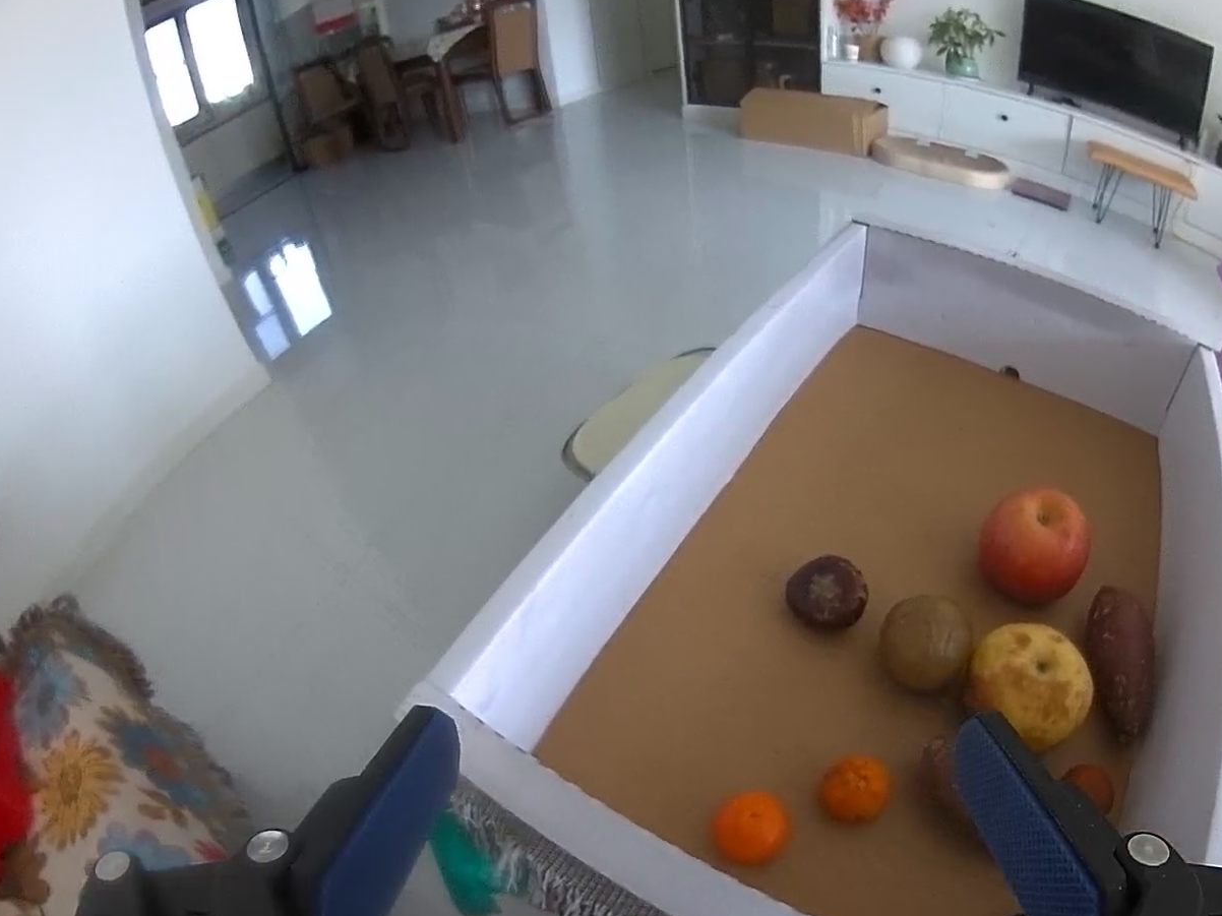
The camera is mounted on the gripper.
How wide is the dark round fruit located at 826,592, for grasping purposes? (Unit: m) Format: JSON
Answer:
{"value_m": 0.040}
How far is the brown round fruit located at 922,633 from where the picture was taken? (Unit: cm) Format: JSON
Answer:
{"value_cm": 28.7}
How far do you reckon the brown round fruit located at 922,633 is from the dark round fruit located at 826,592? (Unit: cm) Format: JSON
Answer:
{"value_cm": 5.6}
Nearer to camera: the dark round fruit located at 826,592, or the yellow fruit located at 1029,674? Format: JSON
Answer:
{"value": "yellow fruit"}
